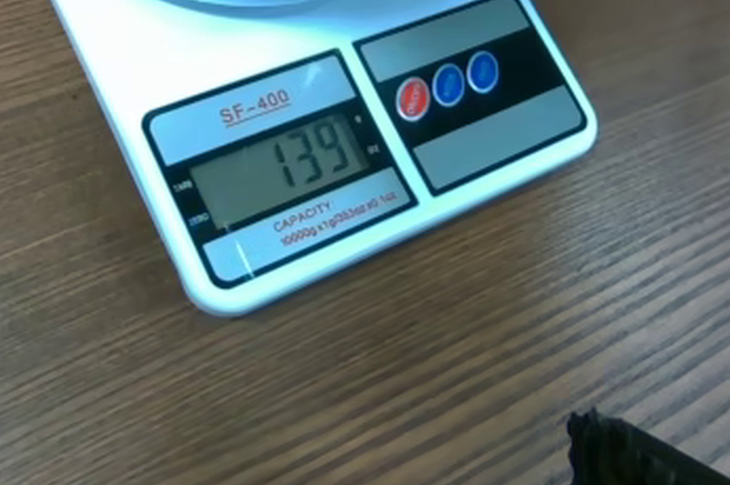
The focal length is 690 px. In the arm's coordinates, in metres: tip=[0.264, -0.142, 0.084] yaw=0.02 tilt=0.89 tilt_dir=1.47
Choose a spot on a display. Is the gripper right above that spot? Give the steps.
Display: at (277, 165)
Going straight down, the gripper lands at: (211, 478)
Error right in the picture: about 0.014 m
Error up in the picture: about 0.085 m
Picture right, in the arm's axes = (cos(yaw), sin(yaw)) = (cos(0.02), sin(0.02)) = (1.000, 0.020)
Picture up, in the arm's axes = (-sin(yaw), cos(yaw)) = (-0.020, 1.000)
Move = error right * picture right + error up * picture up = 0.014 * (1.000, 0.020) + 0.085 * (-0.020, 1.000) = (0.012, 0.085) m
New position = tip + move = (0.264, -0.142) + (0.012, 0.085) = (0.276, -0.057) m
Length of the move = sqrt(0.012^2 + 0.085^2) = 0.086 m
Lined up (within 0.02 m)? 0.086 >= 0.02, so no
